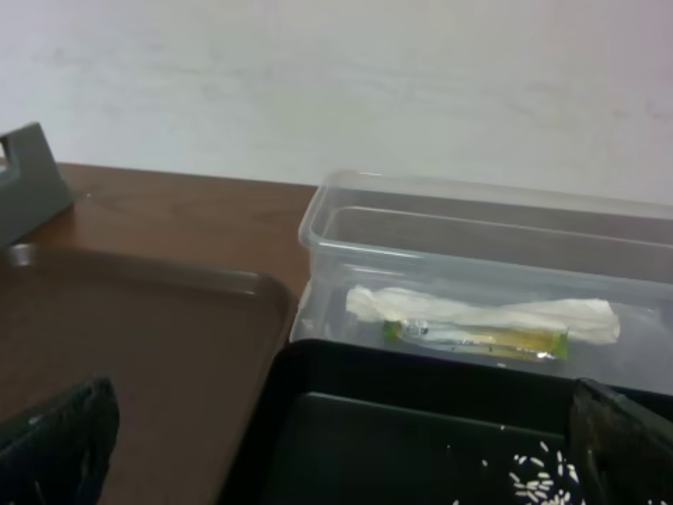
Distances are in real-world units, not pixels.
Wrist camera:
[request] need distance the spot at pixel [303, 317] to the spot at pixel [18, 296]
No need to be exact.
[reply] roughly 24cm
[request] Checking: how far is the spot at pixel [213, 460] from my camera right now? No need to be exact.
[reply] roughly 26cm
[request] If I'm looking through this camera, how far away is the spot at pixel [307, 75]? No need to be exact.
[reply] roughly 55cm
